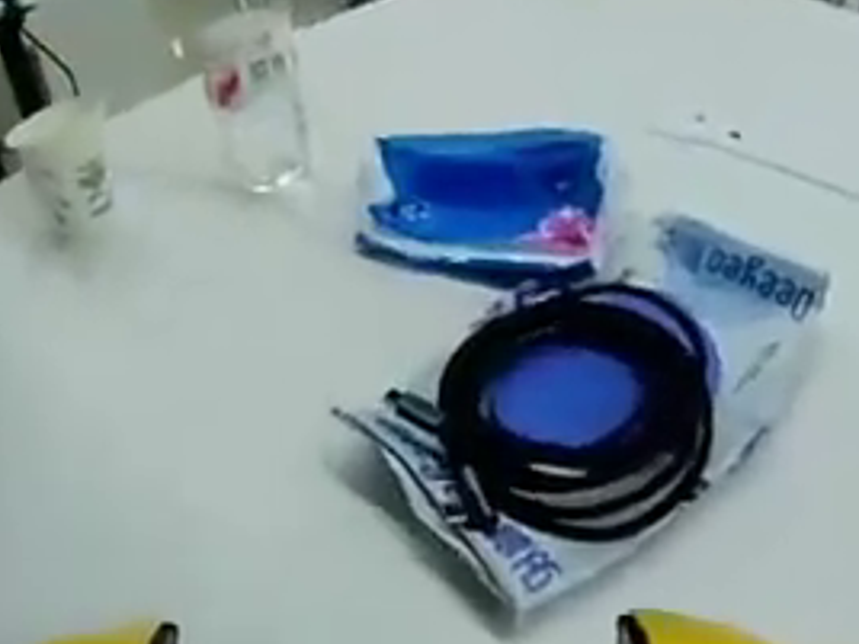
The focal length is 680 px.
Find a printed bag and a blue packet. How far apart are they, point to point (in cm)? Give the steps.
Printed bag: at (719, 302), depth ≈ 28.9 cm
Blue packet: at (482, 190), depth ≈ 35.6 cm
Difference across the image ≈ 12.1 cm
Depth difference = 35.6 - 28.9 = 6.7 cm
Straight-line distance = sqrt(difference across the image^2 + depth difference^2) = sqrt(12.1^2 + 6.7^2) = 13.8 cm
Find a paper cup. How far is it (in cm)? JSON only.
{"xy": [62, 168], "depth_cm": 37.8}
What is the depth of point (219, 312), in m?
0.343
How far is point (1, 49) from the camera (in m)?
0.704
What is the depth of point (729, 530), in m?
0.213
